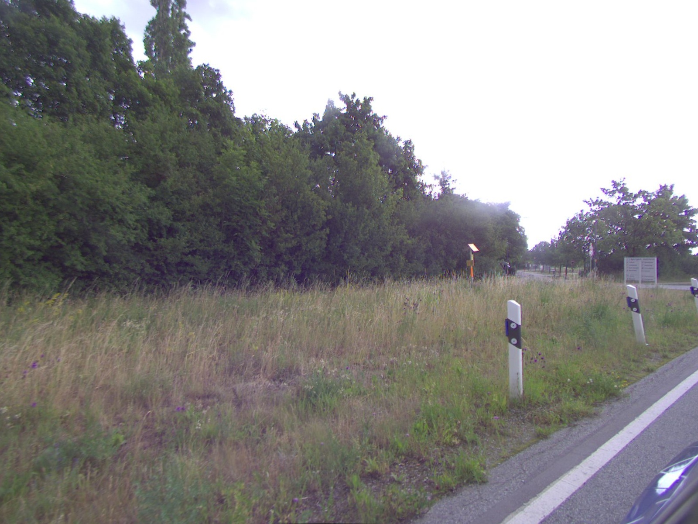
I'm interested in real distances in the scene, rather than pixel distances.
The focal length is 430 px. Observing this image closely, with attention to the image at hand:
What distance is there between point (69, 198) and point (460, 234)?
1641 cm

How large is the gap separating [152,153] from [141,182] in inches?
37.0

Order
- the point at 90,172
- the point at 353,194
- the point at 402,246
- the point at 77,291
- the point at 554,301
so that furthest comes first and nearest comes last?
the point at 402,246
the point at 353,194
the point at 554,301
the point at 77,291
the point at 90,172

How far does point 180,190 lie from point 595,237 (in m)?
48.3

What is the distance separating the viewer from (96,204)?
1005 cm

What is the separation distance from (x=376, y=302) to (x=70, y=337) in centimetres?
651

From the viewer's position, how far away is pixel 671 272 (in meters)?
46.3

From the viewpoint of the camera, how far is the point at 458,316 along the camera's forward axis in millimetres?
9453

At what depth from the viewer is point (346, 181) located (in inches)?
646

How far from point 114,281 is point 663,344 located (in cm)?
1220

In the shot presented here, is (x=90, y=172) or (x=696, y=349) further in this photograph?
(x=90, y=172)

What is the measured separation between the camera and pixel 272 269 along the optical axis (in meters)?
14.7

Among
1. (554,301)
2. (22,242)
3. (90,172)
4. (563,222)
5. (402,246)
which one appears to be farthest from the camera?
(563,222)

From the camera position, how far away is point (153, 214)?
1153cm

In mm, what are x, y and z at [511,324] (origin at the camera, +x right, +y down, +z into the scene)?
(3348, 1247, 9164)

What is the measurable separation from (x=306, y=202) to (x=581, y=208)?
46.2 meters

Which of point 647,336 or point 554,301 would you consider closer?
point 647,336

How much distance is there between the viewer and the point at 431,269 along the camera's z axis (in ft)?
65.5

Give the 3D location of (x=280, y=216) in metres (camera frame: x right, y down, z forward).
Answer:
(-2.34, -1.48, 14.65)

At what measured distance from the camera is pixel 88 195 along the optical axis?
30.9 feet

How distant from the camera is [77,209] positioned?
1015 centimetres

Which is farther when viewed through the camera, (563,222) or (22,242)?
(563,222)

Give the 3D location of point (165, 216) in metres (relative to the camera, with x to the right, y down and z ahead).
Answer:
(-5.11, -1.21, 11.77)
